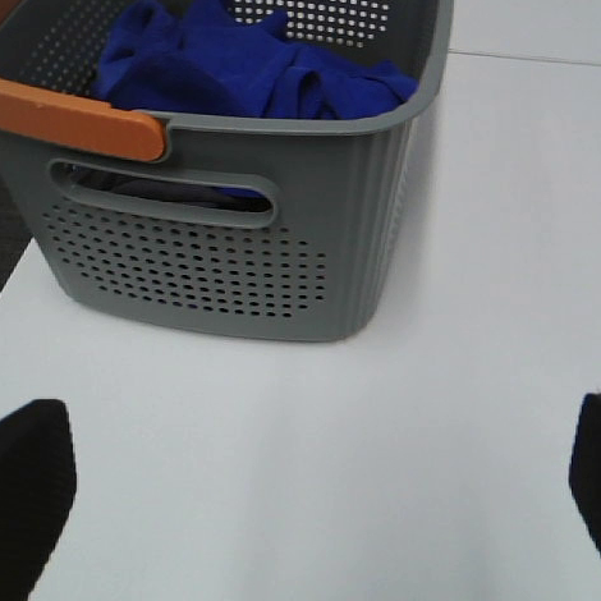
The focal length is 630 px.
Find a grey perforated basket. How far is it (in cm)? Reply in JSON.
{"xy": [238, 258], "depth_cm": 35.9}
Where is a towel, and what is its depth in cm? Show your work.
Position in the image: (243, 68)
Edges: (104, 48), (398, 68)
Apparent span = √((398 − 104)² + (68 − 48)²) = 295 px
Real span ≈ 24.7 cm
Depth = focal length × real span ÷ apparent span = 630 × 24.7 ÷ 295 = 52.7 cm
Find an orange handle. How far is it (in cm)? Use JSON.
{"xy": [39, 106], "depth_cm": 28.7}
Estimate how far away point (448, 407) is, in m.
0.405
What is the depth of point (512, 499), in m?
0.367
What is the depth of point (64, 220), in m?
0.371
